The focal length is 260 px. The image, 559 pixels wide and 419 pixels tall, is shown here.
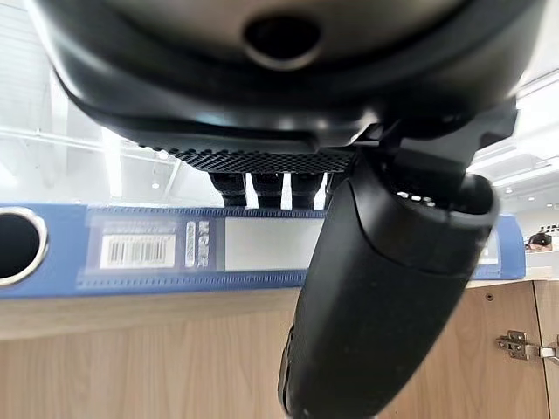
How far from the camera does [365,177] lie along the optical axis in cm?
5.6

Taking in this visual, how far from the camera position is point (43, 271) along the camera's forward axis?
8.6cm

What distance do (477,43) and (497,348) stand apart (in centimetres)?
56.4

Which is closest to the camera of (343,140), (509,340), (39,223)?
(343,140)

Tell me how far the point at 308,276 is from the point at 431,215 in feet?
0.12

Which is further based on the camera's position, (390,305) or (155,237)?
(155,237)

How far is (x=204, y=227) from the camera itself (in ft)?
0.30

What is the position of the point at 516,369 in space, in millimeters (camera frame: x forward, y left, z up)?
(420, -357, -241)

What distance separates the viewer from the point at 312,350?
2.70 inches

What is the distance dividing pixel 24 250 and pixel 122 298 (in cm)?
3.7

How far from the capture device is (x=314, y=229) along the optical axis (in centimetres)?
10.9

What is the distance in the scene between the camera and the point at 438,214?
0.164 ft

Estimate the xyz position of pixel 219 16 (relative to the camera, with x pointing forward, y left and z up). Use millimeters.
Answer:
(38, 11, 29)

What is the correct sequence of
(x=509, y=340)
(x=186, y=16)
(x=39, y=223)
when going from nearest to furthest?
(x=186, y=16), (x=39, y=223), (x=509, y=340)

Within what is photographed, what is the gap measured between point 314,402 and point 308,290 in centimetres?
3.4

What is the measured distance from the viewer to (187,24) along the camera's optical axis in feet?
0.13

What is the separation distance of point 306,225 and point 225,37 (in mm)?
75

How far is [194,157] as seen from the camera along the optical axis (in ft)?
0.27

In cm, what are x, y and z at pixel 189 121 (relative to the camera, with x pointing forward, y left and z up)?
(5.3, 2.1, 2.0)

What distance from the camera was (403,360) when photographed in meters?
0.06

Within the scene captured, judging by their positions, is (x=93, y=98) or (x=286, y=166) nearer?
(x=93, y=98)

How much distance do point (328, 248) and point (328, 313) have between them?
0.050 ft

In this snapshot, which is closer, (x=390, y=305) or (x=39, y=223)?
(x=390, y=305)
